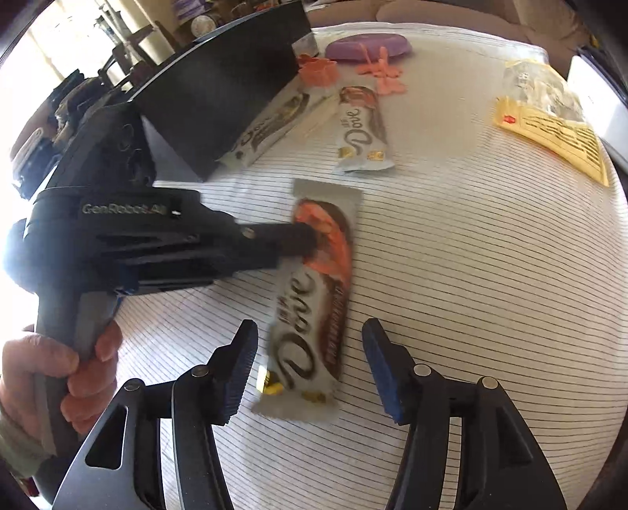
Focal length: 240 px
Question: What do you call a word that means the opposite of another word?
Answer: An antonym

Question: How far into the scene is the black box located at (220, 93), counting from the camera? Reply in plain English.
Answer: Around 19.3 centimetres.

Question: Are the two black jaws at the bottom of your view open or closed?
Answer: They are open, with a clear gap between them.

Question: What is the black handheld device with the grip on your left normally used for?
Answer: It is a hand-held gripper, used for grasping and picking up objects.

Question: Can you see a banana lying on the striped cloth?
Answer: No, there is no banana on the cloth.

